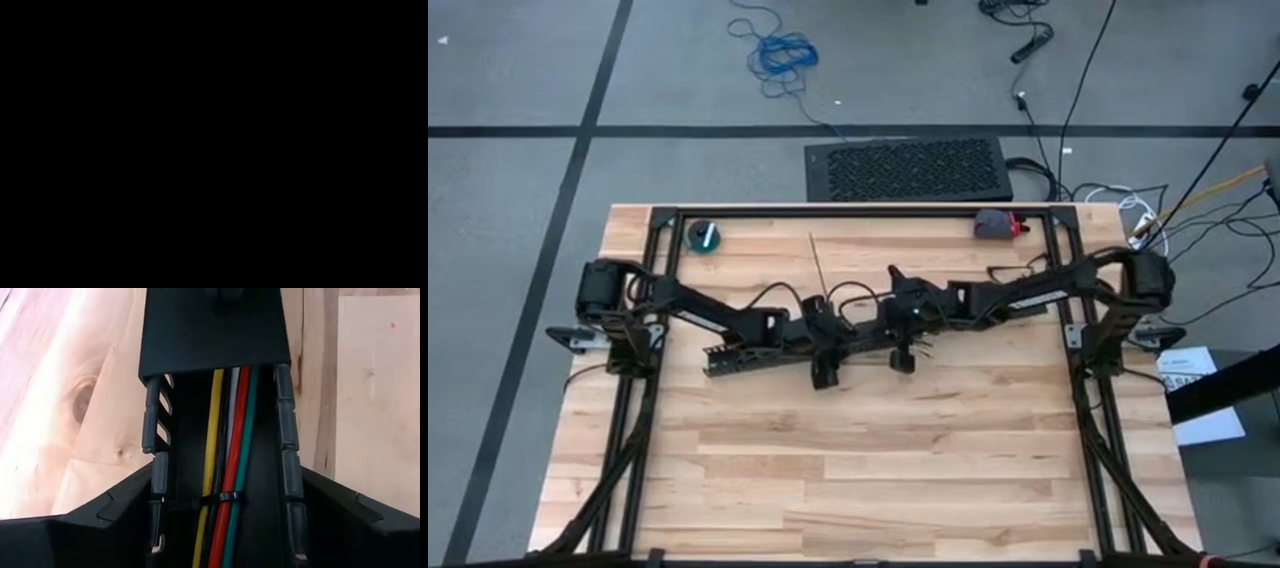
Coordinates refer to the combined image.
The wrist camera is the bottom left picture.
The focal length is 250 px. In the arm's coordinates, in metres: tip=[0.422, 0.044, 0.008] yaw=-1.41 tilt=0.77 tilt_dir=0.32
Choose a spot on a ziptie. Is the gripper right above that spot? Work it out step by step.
Ziptie: at (213, 498)
Going straight down, the gripper lands at: (226, 473)
Error right in the picture ≈ -0.005 m
Error up in the picture ≈ -0.010 m
Picture right, in the arm's axes = (cos(yaw), sin(yaw)) = (cos(-1.41), sin(-1.41)) = (0.160, -0.987)
Picture up, in the arm's axes = (-sin(yaw), cos(yaw)) = (0.987, 0.160)
Move = error right × picture right + error up × picture up = -0.005 × (0.160, -0.987) + (-0.010) × (0.987, 0.160) = (-0.011, 0.003) m
Target = tip + move = (0.422, 0.044) + (-0.011, 0.003) = (0.411, 0.047) m
Distance to move = √((-0.011)² + 0.003²) = 0.011 m
Lined up (within 0.02 m)? 0.011 < 0.02, so yes
